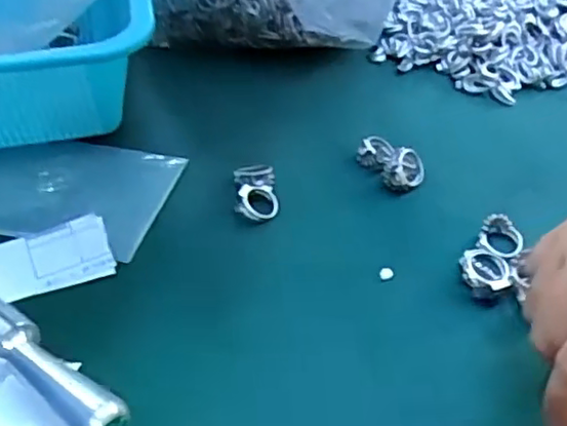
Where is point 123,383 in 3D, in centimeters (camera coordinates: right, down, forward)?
(-6.6, 7.1, 27.8)

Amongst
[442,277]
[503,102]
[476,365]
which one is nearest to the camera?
[476,365]

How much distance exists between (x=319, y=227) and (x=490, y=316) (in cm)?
9.6

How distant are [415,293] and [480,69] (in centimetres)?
18.9

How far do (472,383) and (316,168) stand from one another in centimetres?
15.1

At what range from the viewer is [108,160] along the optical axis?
0.378 meters

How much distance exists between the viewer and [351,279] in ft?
1.044

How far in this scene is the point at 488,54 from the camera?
436 millimetres

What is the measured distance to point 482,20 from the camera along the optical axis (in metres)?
0.440

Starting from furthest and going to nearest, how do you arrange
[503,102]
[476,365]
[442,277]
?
[503,102] → [442,277] → [476,365]

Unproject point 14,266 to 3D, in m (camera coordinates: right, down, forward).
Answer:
(-0.127, 0.025, 0.316)

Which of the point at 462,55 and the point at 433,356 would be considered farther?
the point at 462,55

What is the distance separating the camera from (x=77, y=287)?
312 mm

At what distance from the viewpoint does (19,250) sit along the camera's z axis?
323mm

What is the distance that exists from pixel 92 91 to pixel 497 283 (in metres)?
0.230

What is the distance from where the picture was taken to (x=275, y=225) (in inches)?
13.49

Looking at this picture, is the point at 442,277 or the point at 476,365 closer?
the point at 476,365

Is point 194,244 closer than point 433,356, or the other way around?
point 433,356

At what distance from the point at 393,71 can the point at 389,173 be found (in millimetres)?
117

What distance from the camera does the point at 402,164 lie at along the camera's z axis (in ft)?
1.164

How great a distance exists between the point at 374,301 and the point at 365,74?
7.47 inches

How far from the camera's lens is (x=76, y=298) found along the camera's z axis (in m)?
0.308

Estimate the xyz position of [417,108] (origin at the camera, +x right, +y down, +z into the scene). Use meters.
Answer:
(0.087, -0.067, 0.422)
